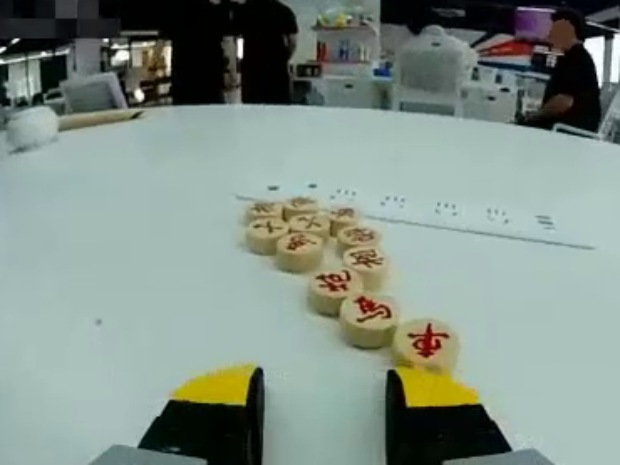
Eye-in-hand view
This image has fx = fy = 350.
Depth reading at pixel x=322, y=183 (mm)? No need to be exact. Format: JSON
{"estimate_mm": 326}
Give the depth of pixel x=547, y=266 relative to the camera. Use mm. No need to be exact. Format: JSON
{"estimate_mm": 187}
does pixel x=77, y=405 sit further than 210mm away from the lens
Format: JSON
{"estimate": false}
